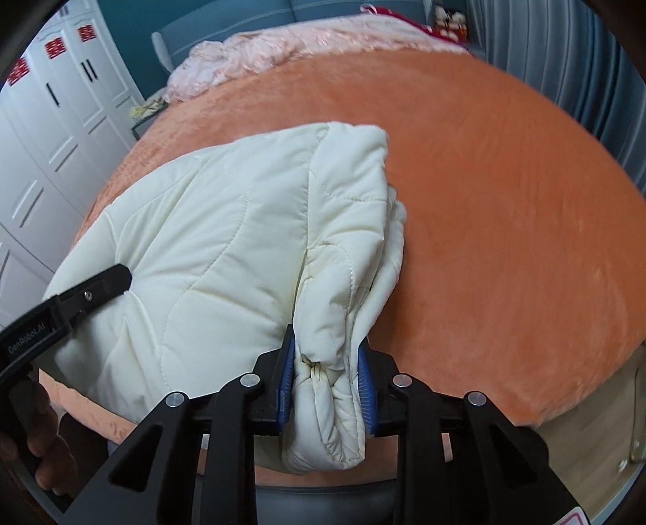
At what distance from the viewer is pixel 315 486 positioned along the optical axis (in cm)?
15.7

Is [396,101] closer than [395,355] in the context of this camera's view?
No

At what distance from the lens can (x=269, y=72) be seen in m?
0.858

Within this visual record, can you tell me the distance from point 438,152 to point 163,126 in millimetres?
1085

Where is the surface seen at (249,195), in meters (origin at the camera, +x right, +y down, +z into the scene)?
(-0.043, -0.043, 0.135)

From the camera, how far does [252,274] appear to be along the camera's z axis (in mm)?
117

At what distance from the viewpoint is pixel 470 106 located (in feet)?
1.356

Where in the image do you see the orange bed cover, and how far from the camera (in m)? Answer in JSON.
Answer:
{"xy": [505, 202], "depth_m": 0.256}

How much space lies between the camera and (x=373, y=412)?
67 mm

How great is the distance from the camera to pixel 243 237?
4.84 inches

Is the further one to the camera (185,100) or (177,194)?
(185,100)

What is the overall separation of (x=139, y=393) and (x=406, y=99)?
648 millimetres

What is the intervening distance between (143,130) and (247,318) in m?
2.135

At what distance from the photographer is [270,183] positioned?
0.138 metres

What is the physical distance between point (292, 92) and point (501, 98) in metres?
0.599

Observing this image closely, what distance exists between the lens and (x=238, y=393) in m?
0.067

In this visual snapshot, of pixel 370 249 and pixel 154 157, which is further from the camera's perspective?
pixel 154 157

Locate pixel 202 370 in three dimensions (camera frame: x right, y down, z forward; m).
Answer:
(-0.055, 0.044, 0.098)
